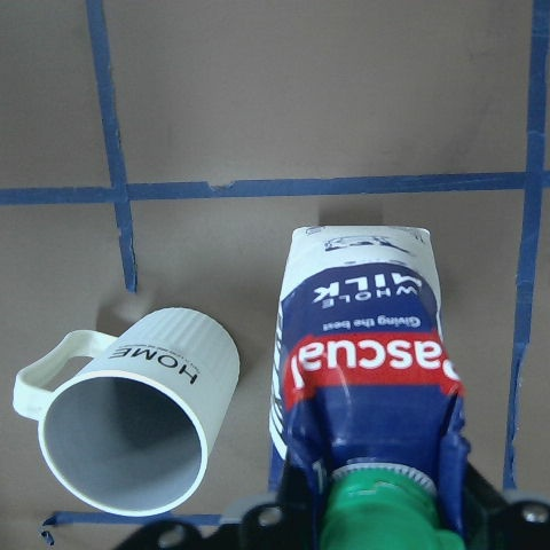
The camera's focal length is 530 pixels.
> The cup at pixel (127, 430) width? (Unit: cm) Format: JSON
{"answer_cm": 11.6}
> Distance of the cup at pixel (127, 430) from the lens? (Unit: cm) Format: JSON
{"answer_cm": 31.7}
